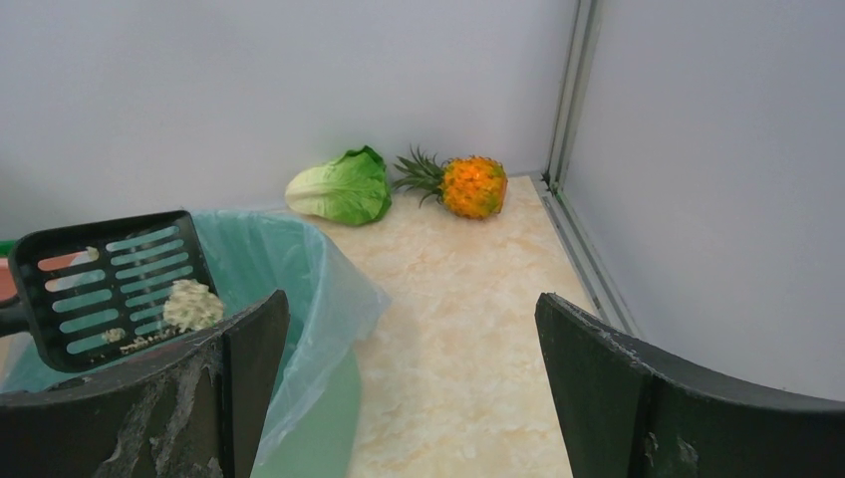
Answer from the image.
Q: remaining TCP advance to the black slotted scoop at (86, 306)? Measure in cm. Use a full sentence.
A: The remaining forward travel before the fingers are even with the black slotted scoop at (86, 306) is 7.7 centimetres.
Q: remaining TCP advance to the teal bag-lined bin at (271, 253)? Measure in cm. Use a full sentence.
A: The remaining forward travel before the fingers are even with the teal bag-lined bin at (271, 253) is 17.2 centimetres.
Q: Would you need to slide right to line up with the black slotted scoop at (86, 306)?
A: no
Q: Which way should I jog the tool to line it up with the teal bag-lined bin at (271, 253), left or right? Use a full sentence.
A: From the hand's current position, the teal bag-lined bin at (271, 253) is to the left.
